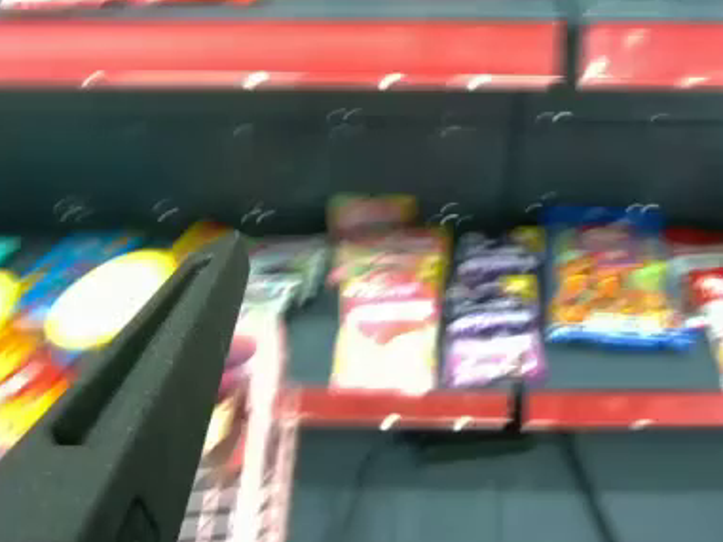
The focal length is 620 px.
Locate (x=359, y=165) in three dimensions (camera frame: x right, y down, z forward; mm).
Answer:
(0, -141, 850)

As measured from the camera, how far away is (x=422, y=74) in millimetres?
422

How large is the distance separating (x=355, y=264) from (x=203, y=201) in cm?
26.0

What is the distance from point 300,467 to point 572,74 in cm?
85.5

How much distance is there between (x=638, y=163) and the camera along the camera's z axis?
0.797m

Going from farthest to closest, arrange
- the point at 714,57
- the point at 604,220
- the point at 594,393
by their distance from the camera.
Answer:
the point at 604,220 → the point at 594,393 → the point at 714,57

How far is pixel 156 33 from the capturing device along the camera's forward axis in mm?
447

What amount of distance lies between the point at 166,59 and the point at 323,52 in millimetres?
112

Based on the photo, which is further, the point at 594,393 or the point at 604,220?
the point at 604,220

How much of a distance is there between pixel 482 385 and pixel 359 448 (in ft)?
1.560

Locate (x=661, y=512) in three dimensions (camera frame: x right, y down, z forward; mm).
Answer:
(494, 401, 955)

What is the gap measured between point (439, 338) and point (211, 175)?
0.394 m

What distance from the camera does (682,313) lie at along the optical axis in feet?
2.289

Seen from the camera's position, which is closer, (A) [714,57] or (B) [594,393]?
(A) [714,57]

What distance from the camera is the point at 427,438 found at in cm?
105.9

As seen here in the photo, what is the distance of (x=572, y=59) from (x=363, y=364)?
1.394ft

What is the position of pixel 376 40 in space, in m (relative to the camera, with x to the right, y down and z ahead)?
(0.011, -0.154, 0.420)

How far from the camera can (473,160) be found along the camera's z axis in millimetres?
822

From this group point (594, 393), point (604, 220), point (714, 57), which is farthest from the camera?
point (604, 220)

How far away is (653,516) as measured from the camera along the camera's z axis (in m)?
0.954

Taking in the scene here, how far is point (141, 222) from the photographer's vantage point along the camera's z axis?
962mm

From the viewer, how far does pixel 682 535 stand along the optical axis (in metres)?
0.928

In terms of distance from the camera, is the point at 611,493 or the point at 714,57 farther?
the point at 611,493
